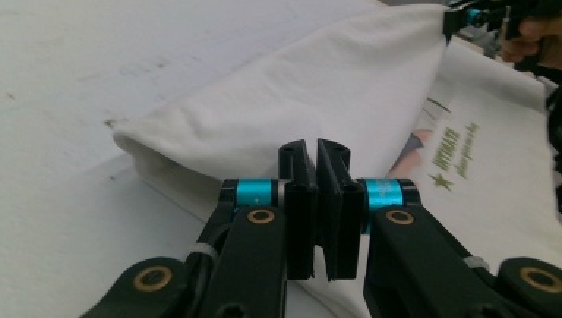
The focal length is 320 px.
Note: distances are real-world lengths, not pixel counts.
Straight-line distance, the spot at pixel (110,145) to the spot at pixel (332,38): 157 mm.
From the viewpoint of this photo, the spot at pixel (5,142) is 162 mm away.
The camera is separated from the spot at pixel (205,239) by 75 mm.
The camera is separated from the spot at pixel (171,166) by 173 mm.
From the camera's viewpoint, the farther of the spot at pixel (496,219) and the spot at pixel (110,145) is the spot at pixel (496,219).
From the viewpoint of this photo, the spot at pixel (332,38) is 220 mm away.
